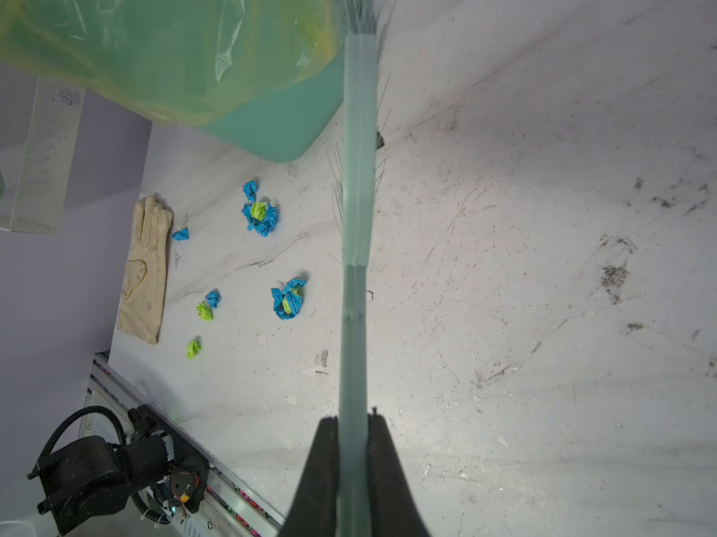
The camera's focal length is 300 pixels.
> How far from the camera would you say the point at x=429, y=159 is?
Looks like 312 mm.
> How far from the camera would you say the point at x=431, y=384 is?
Looks like 296 mm.
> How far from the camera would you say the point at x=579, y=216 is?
Looks like 250 mm.
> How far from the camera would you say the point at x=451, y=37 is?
Looks like 310 mm.
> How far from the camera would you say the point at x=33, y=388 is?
Looks like 567 mm.
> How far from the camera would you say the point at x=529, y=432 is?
Looks like 257 mm.
